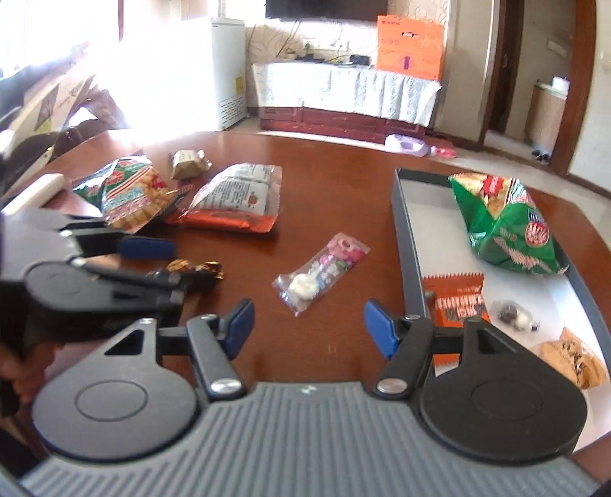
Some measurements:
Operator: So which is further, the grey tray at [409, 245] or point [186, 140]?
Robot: Point [186, 140].
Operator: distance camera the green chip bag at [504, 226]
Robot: Approx. 188 mm.
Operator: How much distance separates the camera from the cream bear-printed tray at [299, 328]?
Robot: Cream bear-printed tray not found.
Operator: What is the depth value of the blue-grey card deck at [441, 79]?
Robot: Can't see any blue-grey card deck.
